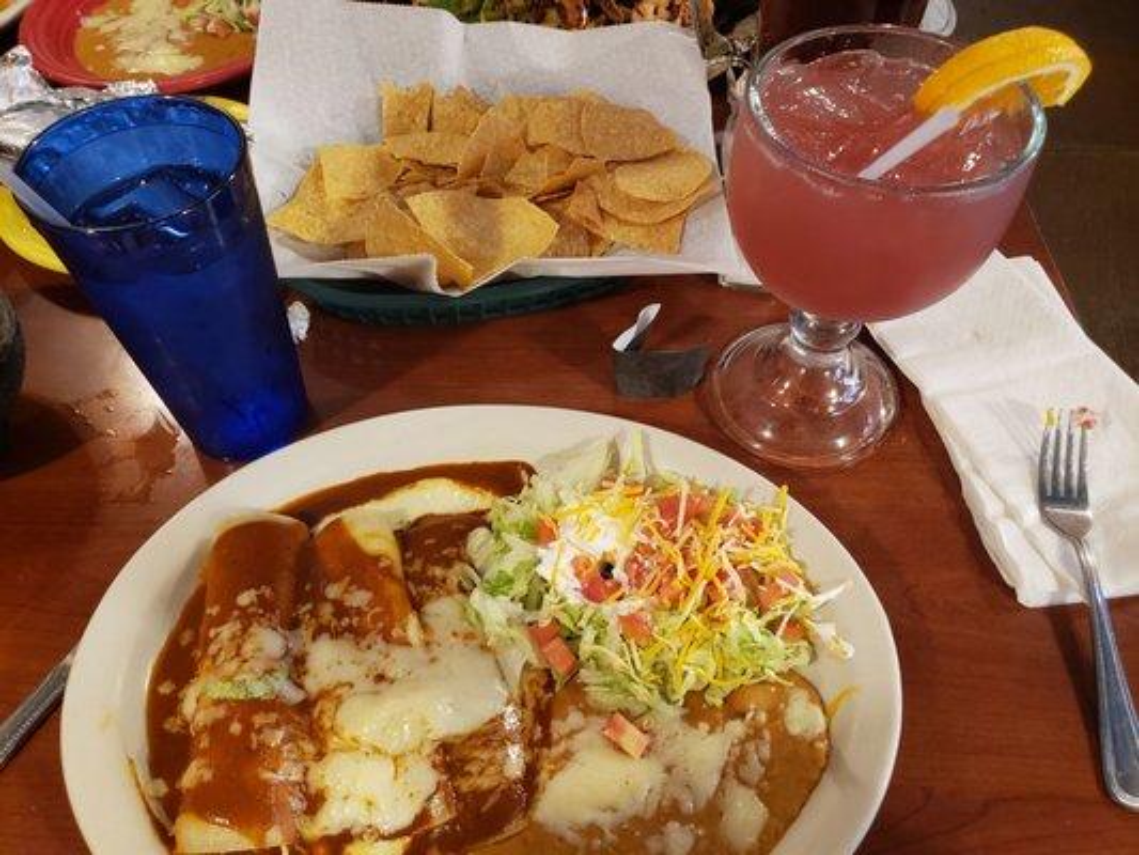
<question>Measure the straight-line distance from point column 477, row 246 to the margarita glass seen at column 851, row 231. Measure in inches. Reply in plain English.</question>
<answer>Looks like 7.2 inches.</answer>
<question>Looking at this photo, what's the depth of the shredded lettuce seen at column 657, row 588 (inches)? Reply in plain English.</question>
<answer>The depth is 21.2 inches.</answer>
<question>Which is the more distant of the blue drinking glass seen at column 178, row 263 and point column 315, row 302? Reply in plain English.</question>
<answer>Point column 315, row 302 is the farther one.</answer>
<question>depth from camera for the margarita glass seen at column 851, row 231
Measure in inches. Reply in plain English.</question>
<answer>The depth is 20.7 inches.</answer>
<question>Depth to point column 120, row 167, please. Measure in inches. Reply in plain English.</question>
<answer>Depth: 22.1 inches.</answer>
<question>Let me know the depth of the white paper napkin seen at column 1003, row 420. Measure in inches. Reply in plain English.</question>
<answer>It's about 23.2 inches away.</answer>
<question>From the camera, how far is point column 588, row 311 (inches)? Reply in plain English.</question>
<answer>It's roughly 25.9 inches from the lens.</answer>
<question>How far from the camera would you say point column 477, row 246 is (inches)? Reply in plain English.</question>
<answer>Somewhere near 25.4 inches.</answer>
